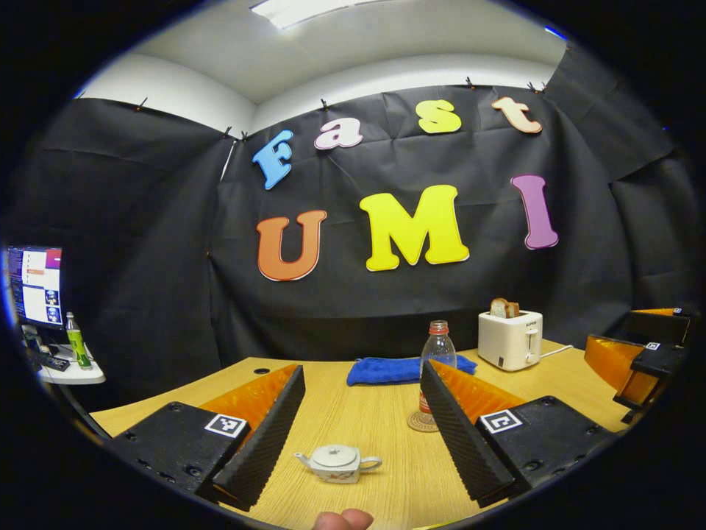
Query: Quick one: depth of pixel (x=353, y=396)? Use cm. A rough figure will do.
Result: 47
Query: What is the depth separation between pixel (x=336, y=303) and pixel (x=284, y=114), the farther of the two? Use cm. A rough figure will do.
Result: 41
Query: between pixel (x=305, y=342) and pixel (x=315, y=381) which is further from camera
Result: pixel (x=305, y=342)
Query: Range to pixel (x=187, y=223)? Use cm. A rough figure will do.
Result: 81
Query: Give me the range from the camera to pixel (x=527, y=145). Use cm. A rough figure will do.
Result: 65
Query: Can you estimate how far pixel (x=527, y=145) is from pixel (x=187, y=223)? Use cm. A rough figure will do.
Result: 147
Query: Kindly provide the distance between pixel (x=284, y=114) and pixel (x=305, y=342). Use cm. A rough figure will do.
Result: 150
